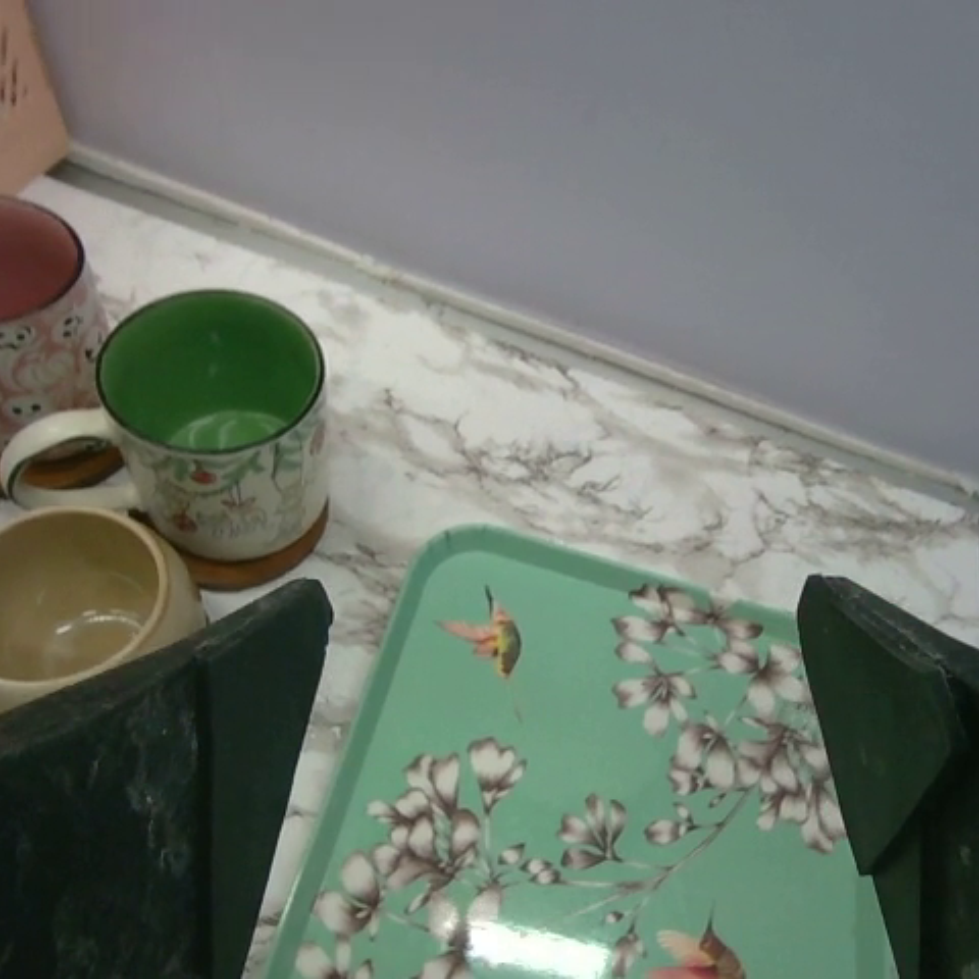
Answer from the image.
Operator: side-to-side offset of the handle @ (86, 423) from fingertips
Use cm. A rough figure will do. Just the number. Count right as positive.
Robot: -23
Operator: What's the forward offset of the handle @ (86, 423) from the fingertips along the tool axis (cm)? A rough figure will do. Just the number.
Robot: 18
